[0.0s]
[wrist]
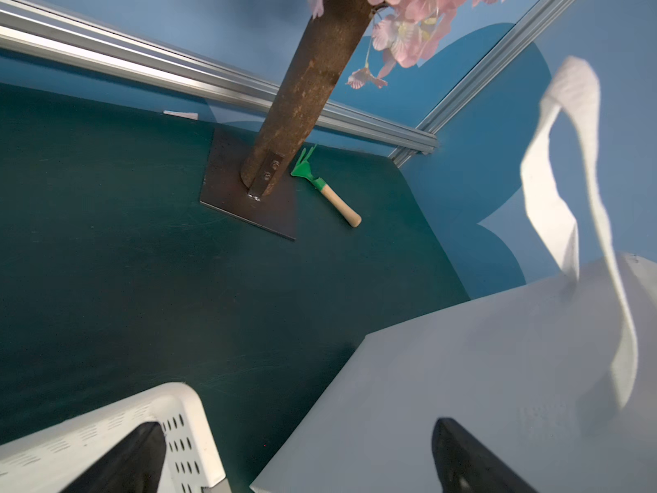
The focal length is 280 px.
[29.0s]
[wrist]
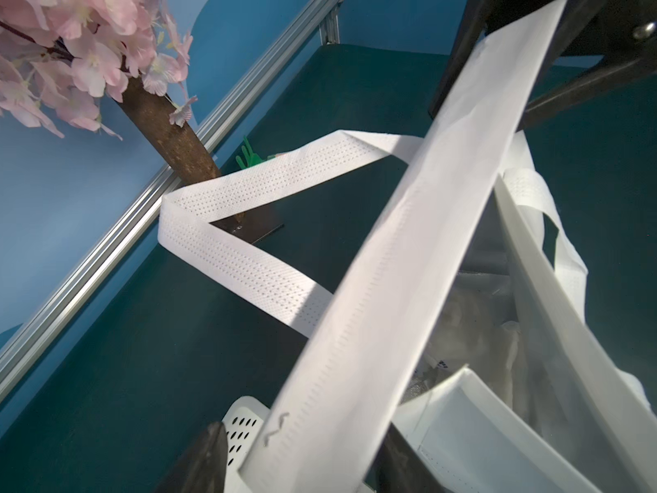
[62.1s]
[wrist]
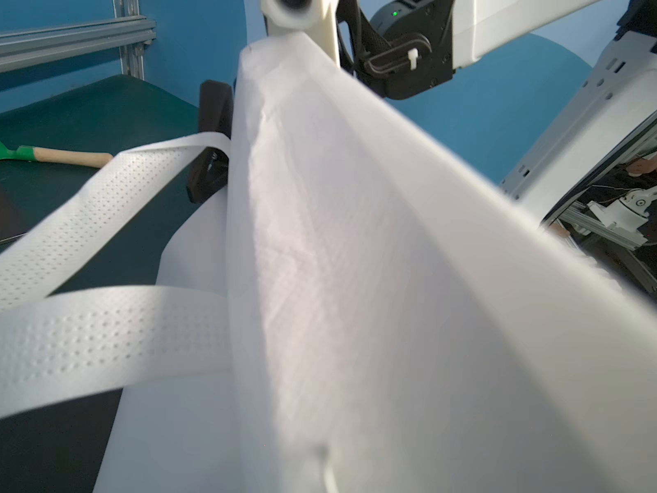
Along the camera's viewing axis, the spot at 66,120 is 0.40 metres out.
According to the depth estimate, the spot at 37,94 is 0.41 metres from the camera.
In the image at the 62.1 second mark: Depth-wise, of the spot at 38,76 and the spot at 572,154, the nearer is the spot at 572,154.
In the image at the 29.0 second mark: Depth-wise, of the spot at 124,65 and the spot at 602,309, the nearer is the spot at 124,65.
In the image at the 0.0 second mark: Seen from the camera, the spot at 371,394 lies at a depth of 0.24 metres.
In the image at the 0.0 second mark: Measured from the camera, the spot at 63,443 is 0.13 metres away.
